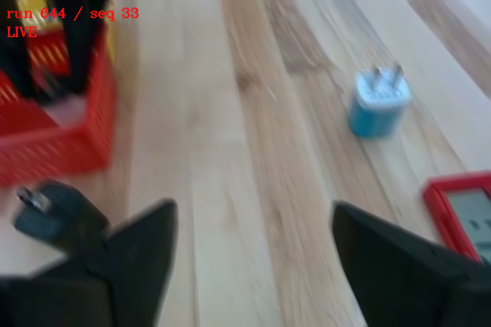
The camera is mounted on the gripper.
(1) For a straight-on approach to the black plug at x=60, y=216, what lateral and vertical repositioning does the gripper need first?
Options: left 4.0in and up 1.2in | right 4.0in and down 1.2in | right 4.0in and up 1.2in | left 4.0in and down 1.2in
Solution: left 4.0in and down 1.2in
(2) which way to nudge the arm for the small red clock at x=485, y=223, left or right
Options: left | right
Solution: right
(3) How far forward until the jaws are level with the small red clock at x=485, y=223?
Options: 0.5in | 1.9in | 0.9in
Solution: 1.9in
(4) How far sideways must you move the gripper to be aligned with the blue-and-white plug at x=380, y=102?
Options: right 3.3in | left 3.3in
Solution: right 3.3in
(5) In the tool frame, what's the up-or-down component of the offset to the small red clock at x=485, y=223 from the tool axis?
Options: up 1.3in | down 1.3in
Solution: down 1.3in
